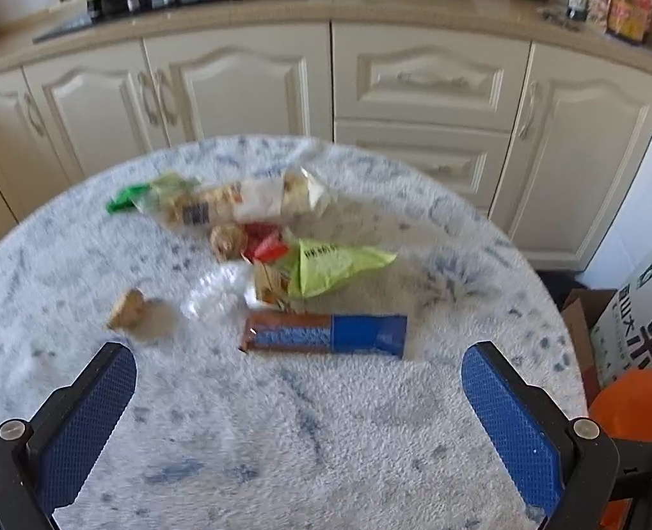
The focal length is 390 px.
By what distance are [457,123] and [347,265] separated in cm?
62.2

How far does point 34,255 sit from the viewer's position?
0.309m

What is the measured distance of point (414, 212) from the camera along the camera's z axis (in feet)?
1.105

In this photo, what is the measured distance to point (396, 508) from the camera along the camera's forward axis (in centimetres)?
18.5

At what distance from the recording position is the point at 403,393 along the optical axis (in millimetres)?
231

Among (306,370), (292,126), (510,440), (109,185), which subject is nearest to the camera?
(510,440)

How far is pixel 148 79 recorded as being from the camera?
0.713 m

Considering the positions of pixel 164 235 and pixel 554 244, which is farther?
pixel 554 244

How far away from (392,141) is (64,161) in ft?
2.887

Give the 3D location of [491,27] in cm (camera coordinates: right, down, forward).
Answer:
(31.0, -41.7, 57.7)

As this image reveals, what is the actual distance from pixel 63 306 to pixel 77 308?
0.016 m

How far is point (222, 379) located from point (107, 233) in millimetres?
192

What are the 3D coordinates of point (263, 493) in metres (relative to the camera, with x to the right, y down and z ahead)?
(-0.032, 0.127, 0.192)

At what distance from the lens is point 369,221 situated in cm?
33.0

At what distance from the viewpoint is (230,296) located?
0.852ft

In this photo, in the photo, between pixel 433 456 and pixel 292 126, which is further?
pixel 292 126

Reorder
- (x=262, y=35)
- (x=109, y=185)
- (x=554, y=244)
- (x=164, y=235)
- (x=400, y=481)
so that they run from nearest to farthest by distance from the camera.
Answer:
(x=400, y=481) → (x=164, y=235) → (x=109, y=185) → (x=262, y=35) → (x=554, y=244)

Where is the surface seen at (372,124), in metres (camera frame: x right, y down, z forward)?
(0.097, -0.285, 0.771)

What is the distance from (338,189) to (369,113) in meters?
0.460

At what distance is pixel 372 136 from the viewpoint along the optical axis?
2.595 feet

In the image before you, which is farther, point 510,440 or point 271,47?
point 271,47

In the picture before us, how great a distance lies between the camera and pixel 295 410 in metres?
0.226

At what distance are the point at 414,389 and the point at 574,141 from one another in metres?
0.788
